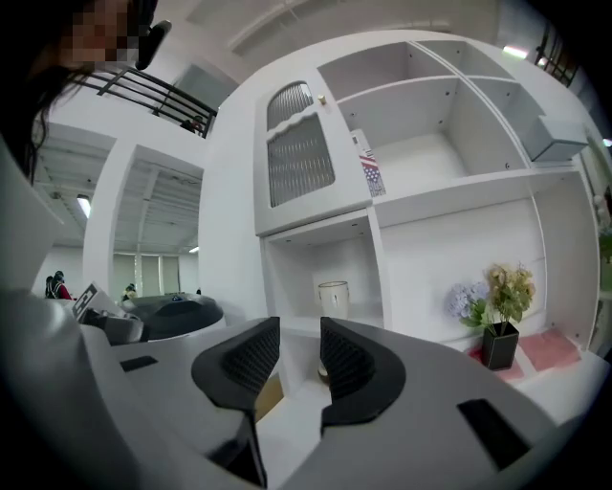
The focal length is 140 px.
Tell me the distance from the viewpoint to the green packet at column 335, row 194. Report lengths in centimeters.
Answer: no green packet in view
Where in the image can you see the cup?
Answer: column 333, row 299
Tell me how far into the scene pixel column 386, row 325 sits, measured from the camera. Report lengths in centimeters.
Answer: 22.8 centimeters
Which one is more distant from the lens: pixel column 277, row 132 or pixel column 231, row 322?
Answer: pixel column 231, row 322
